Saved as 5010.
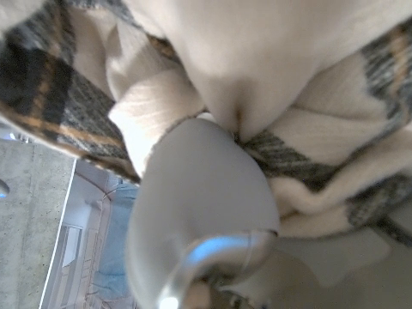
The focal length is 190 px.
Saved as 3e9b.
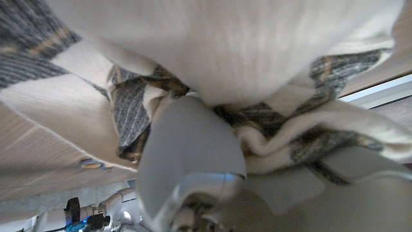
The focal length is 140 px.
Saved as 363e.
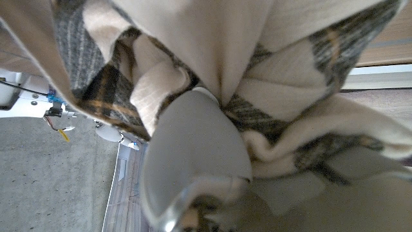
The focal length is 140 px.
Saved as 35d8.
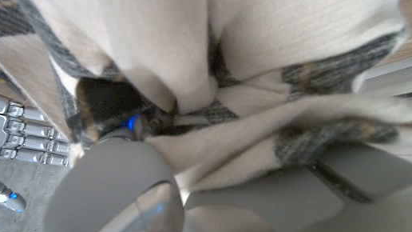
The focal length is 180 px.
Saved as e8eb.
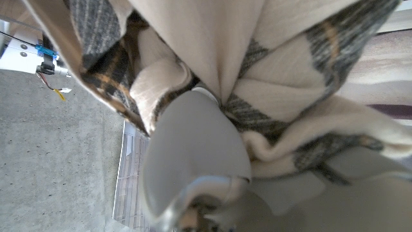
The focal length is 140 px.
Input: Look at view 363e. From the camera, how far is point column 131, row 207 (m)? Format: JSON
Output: {"answer_m": 0.867}
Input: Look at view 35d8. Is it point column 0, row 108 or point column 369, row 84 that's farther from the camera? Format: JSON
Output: {"answer": "point column 369, row 84"}
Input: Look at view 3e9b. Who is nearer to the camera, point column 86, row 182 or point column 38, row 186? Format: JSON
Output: {"answer": "point column 38, row 186"}
